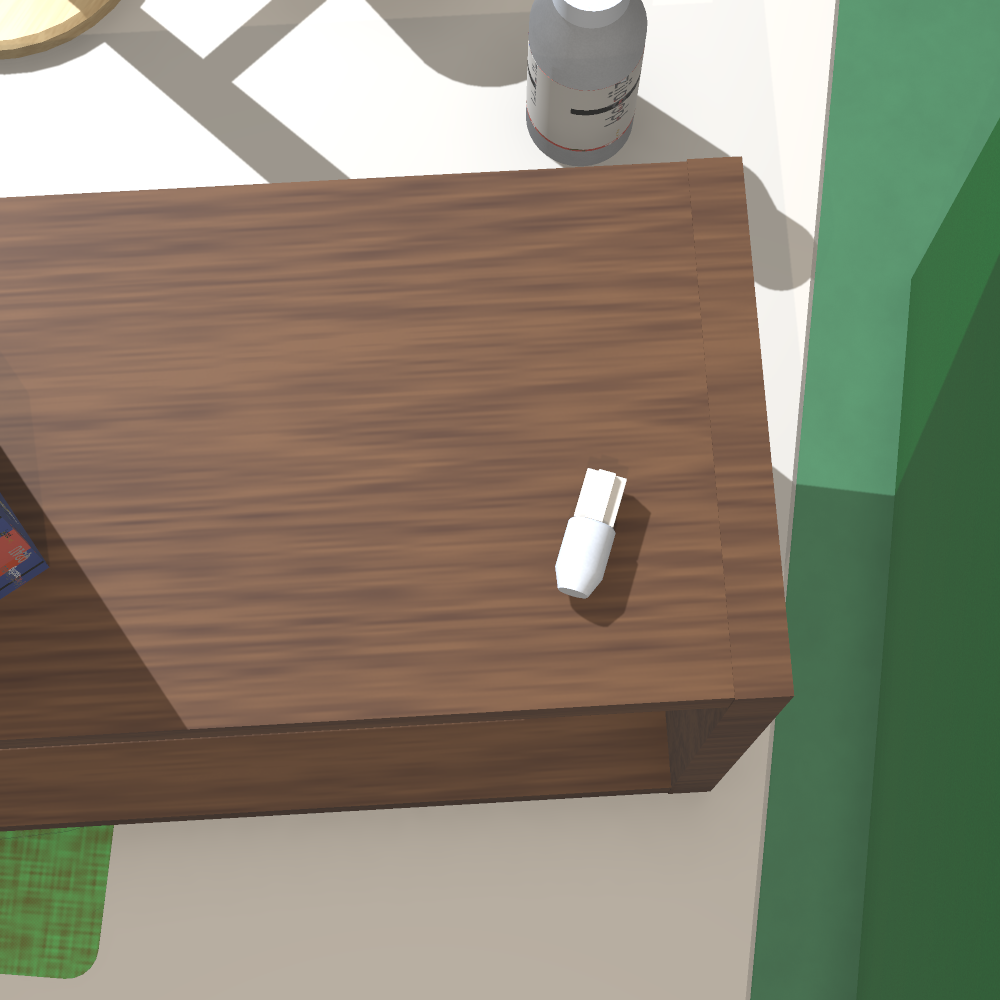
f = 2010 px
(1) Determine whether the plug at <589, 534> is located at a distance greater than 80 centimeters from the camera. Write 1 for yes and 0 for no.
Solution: 0
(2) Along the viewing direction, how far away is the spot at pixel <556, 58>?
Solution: Around 77.3 centimeters
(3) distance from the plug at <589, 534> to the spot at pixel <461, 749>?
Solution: Around 22.9 centimeters
